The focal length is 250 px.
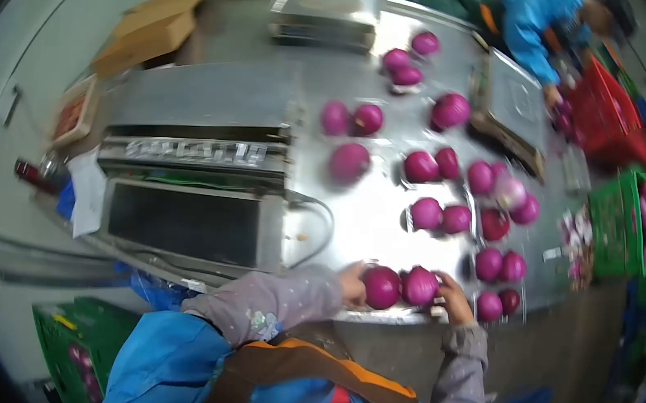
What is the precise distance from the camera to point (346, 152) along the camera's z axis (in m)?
0.518

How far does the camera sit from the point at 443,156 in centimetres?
55.4

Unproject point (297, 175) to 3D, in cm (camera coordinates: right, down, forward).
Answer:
(-6.0, -6.2, 59.3)

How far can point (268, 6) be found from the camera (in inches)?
22.87

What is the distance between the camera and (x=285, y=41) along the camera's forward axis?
64.6cm

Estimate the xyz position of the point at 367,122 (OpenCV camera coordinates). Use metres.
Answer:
(0.103, -0.183, 0.552)

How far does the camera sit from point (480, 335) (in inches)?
13.17

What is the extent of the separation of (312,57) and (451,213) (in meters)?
0.589

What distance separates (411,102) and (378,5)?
1.366 ft

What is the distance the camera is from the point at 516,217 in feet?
1.579

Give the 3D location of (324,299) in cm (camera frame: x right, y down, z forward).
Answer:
(0.1, 15.8, 37.9)

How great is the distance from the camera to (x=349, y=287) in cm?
43.3

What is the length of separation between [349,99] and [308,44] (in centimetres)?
21.9

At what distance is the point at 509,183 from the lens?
18.45 inches

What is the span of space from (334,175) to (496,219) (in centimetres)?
40.9

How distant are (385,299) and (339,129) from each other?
15.28 inches

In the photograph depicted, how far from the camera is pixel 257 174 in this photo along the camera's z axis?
1.420 feet
